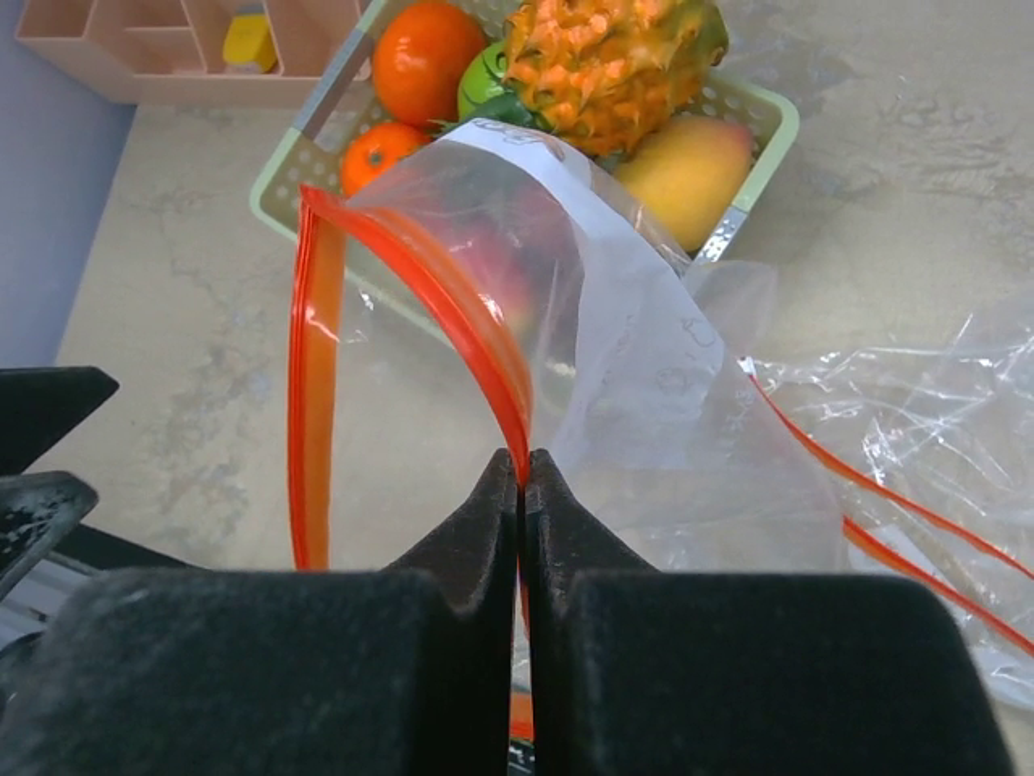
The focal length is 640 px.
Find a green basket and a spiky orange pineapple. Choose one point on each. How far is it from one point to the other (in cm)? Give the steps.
Green basket: at (343, 109), depth ≈ 44.4 cm
Spiky orange pineapple: at (601, 68), depth ≈ 29.5 cm
Offset across the image ≈ 17.2 cm
Depth offset = 44.4 − 29.5 = 14.9 cm
Total distance = √(offset across the image² + depth offset²) = √(17.2² + 14.9²) = 22.8 cm
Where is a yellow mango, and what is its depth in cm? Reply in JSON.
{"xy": [687, 170], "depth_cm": 34.7}
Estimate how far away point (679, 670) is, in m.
0.031
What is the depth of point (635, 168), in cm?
35.6
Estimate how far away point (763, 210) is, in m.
0.409
